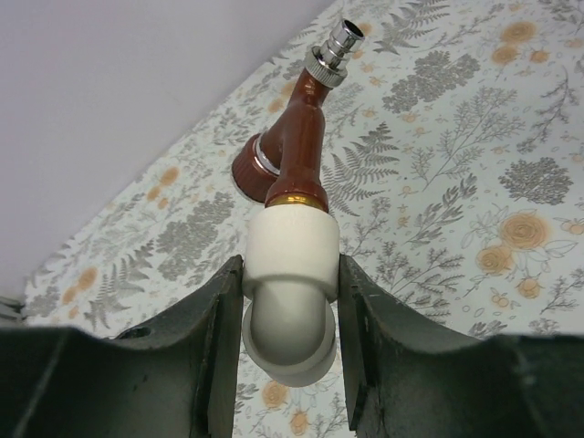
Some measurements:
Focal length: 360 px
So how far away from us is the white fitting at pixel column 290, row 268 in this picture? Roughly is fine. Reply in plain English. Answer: The camera sees the white fitting at pixel column 290, row 268 at a depth of 12 cm.
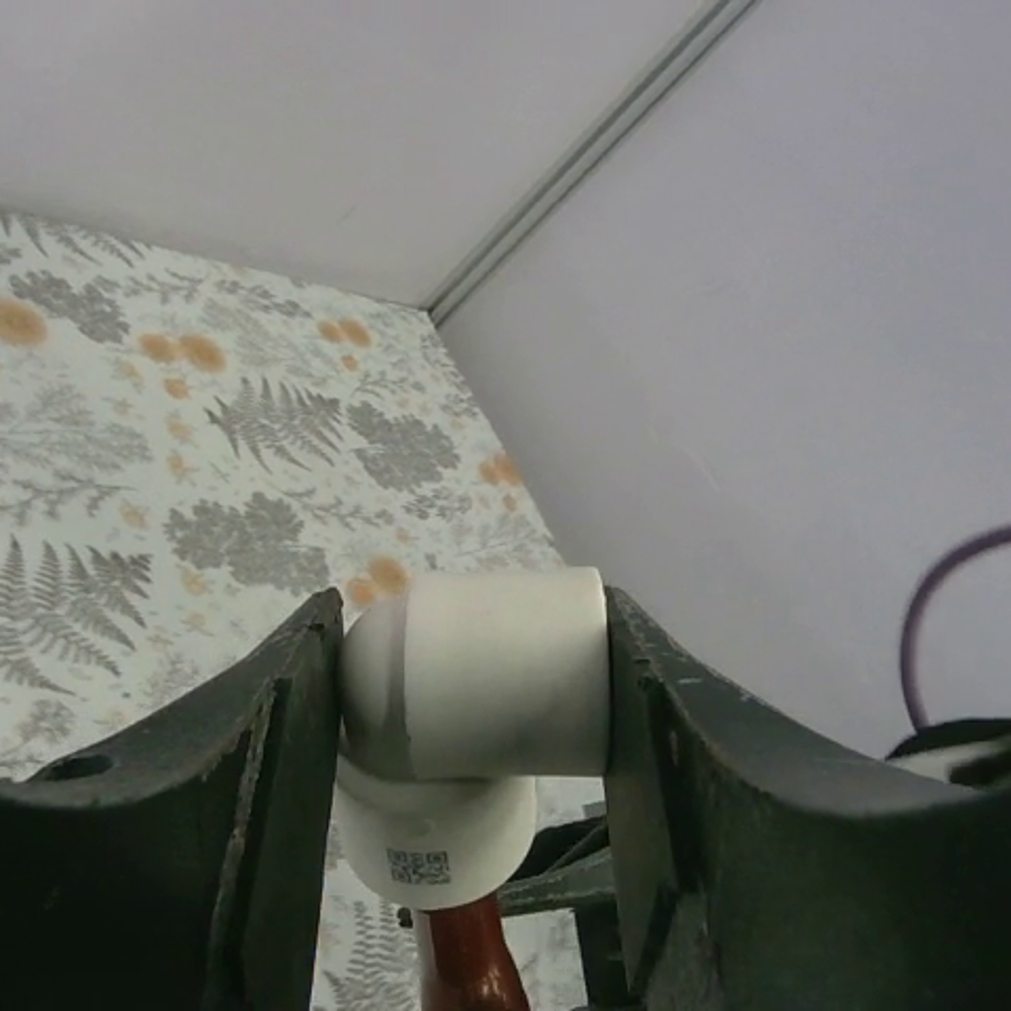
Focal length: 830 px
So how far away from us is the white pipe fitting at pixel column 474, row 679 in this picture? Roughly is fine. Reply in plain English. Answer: The camera sees the white pipe fitting at pixel column 474, row 679 at a depth of 12 cm.
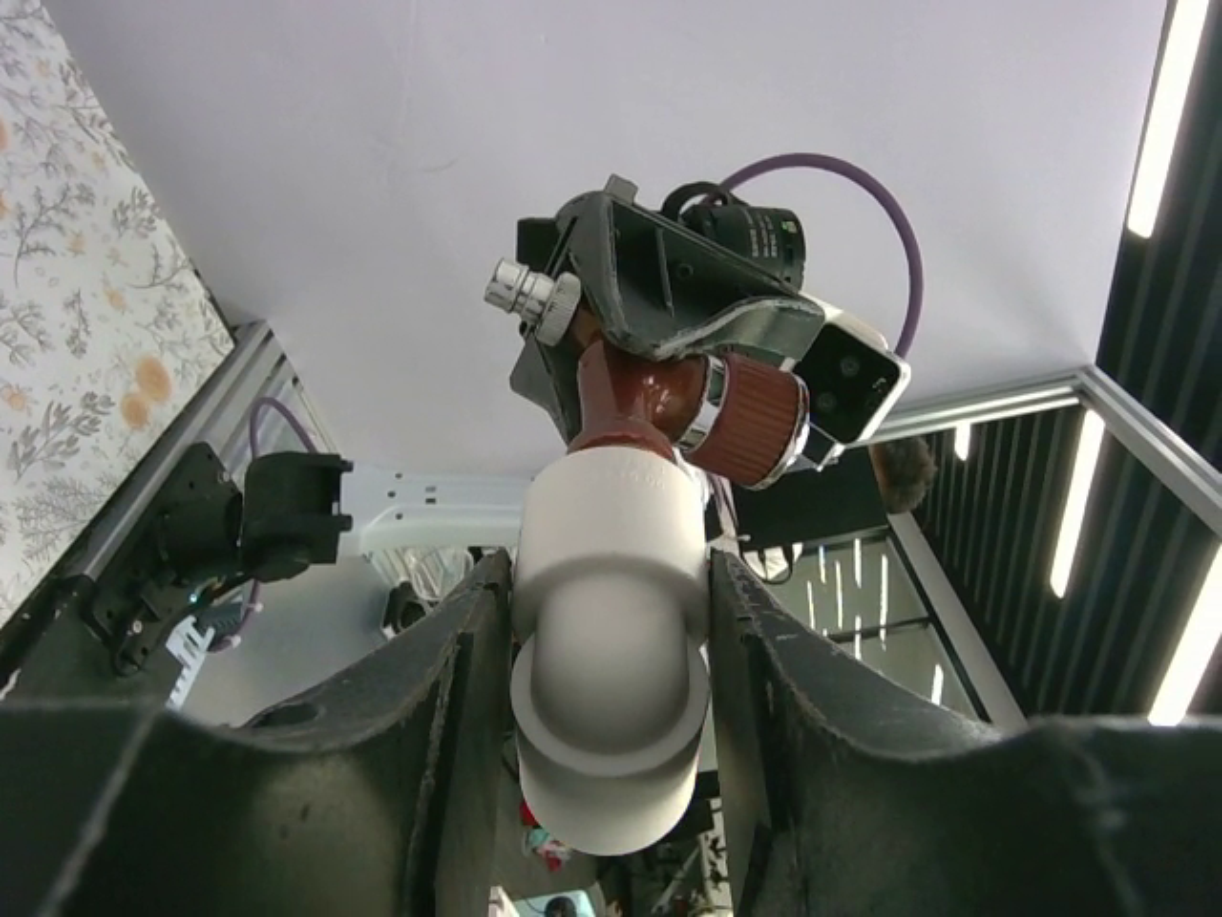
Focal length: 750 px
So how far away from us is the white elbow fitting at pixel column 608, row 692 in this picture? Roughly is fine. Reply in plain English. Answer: The camera sees the white elbow fitting at pixel column 608, row 692 at a depth of 12 cm.
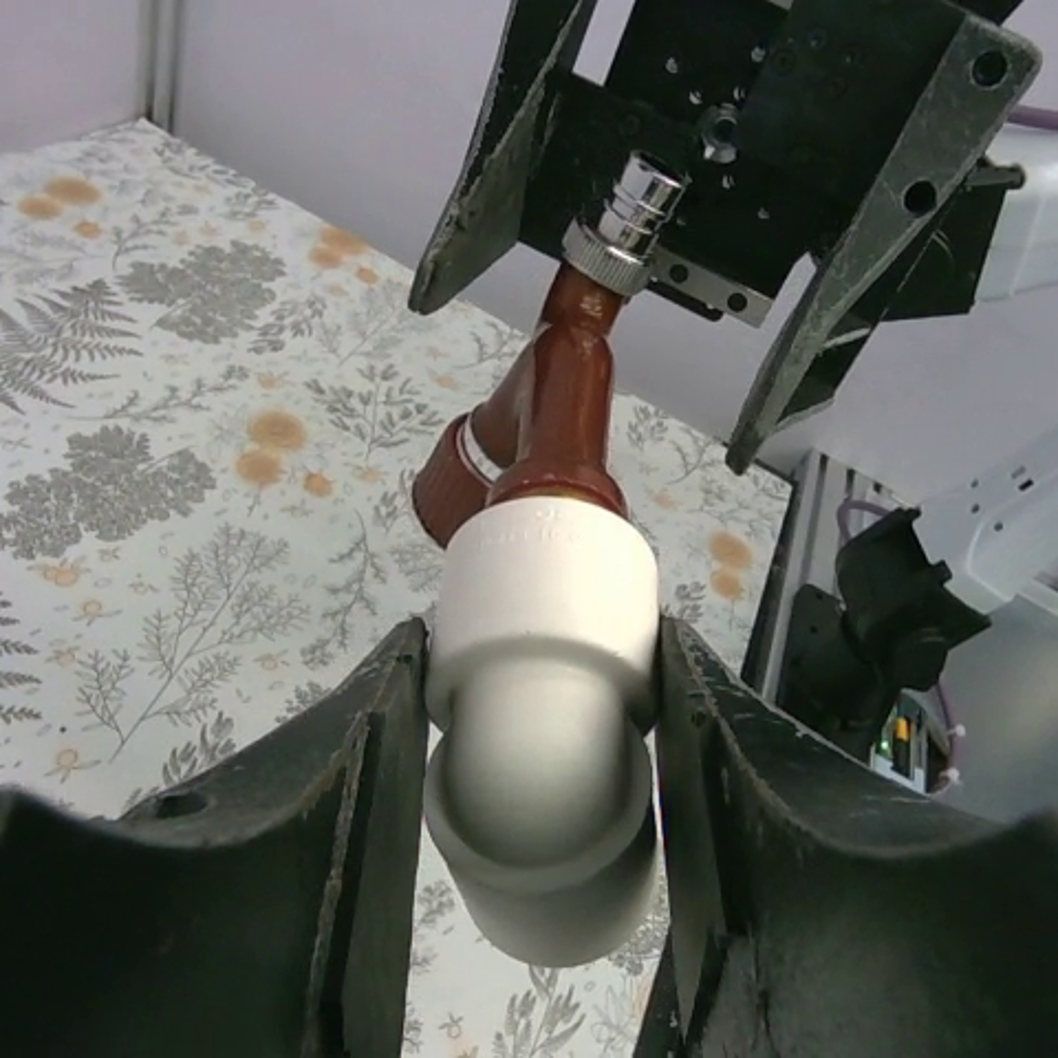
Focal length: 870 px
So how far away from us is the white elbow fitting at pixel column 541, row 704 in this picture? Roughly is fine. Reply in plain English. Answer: The camera sees the white elbow fitting at pixel column 541, row 704 at a depth of 12 cm.
